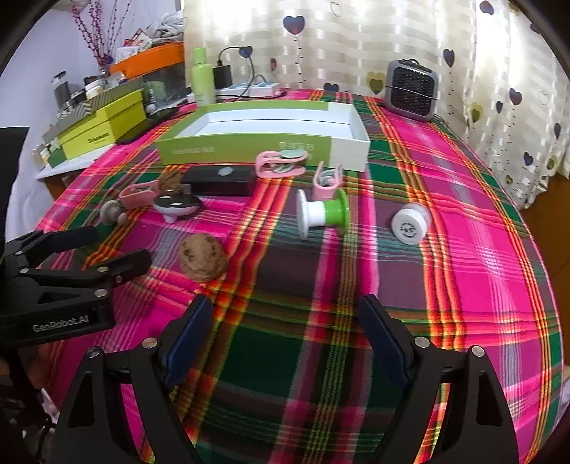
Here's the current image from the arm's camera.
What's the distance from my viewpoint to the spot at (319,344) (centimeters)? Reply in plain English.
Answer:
Estimated at 10.6 centimeters.
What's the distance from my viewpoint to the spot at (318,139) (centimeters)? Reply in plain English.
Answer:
Estimated at 19.2 centimeters.
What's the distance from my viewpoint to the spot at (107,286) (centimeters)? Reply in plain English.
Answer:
Estimated at 8.6 centimeters.
